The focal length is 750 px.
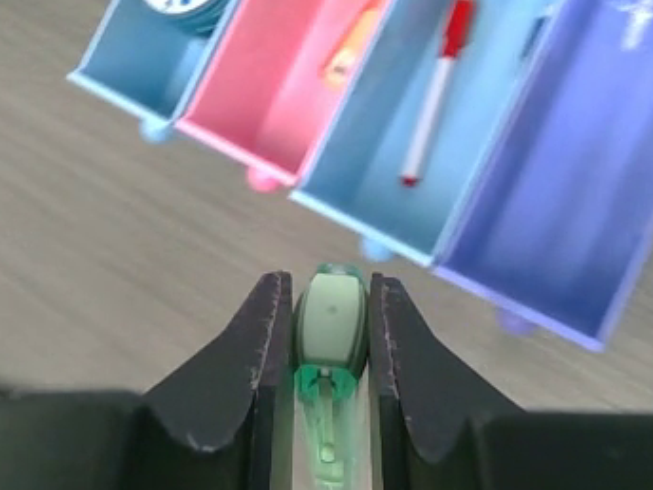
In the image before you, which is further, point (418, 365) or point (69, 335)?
point (69, 335)

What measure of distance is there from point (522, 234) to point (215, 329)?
184mm

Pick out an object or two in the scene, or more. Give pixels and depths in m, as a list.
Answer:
- pale green pen (333,337): 0.134 m

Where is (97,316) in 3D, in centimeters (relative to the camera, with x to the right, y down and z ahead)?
(-14.1, 4.4, 46.8)

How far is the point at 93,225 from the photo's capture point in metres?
0.47

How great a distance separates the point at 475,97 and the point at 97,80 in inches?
8.05

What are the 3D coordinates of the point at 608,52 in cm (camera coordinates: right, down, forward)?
(14.3, -9.8, 36.7)

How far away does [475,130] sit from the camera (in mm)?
387

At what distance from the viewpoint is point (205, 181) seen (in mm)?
449

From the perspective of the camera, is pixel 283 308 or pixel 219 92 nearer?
pixel 283 308

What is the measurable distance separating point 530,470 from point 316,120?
0.40 meters

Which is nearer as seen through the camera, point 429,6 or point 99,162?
point 429,6

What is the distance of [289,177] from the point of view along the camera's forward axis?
1.126ft

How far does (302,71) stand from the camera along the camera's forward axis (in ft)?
1.41

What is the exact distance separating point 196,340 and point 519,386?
0.19 m

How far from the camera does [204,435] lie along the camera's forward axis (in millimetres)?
70

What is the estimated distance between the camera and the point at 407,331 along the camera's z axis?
0.357 ft

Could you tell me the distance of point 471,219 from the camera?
33.7 cm
